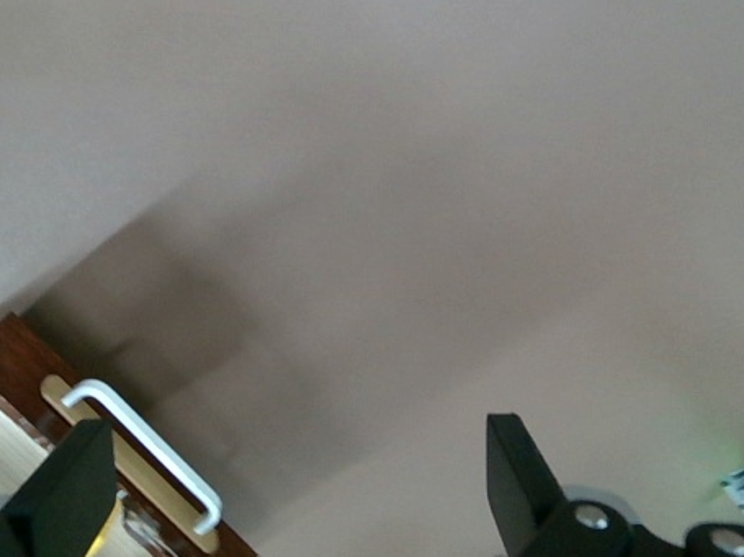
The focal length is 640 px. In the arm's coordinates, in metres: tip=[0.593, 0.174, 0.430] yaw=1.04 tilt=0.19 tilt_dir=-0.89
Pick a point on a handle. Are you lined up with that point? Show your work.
Handle: at (90, 389)
Where the gripper would land: (358, 124)
Gap right in the picture: about -0.210 m
Gap up in the picture: about -0.186 m
Picture right, in the arm's axes = (cos(yaw), sin(yaw)) = (cos(1.04), sin(1.04)) = (0.506, 0.862)
Picture up, in the arm's axes = (-sin(yaw), cos(yaw)) = (-0.862, 0.506)
Move = gap right * picture right + gap up * picture up = -0.210 * (0.506, 0.862) + (-0.186) * (-0.862, 0.506) = (0.054, -0.275) m
Target = tip + move = (0.593, 0.174) + (0.054, -0.275) = (0.647, -0.101) m
Length of the move = sqrt(0.054^2 + (-0.275)^2) = 0.280 m
Lined up (within 0.02 m)? 0.280 >= 0.02, so no
